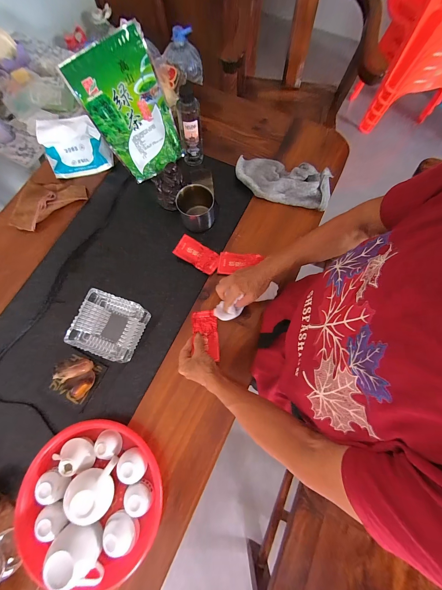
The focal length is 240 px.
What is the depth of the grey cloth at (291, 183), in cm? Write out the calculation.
Edge pixels: (235, 172), (331, 190)
Physical size ~ 25.4 cm
Apparent size = sqrt((331 - 235)**2 + (190 - 172)**2) = 98 px
Distance from the camera = focal length * physical size / apparent size = 240 * 25.4 / 98 = 62.2 cm
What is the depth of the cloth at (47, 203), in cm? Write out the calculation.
Edge pixels: (11, 225), (80, 183)
Physical size ~ 21.4 cm
Apparent size = sqrt((80 - 11)**2 + (225 - 183)**2) = 81 px
Distance from the camera = focal length * physical size / apparent size = 240 * 21.4 / 81 = 63.4 cm
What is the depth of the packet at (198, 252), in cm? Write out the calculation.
Edge pixels: (178, 243), (217, 267)
Physical size ~ 11.3 cm
Apparent size = sqrt((217 - 178)**2 + (267 - 243)**2) = 46 px
Distance from the camera = focal length * physical size / apparent size = 240 * 11.3 / 46 = 59.0 cm
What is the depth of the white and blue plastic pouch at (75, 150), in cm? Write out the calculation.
Edge pixels: (39, 143), (107, 143)
Physical size ~ 17.7 cm
Apparent size = 107 - 39 = 68 px
Distance from the camera = focal length * physical size / apparent size = 240 * 17.7 / 68 = 62.5 cm
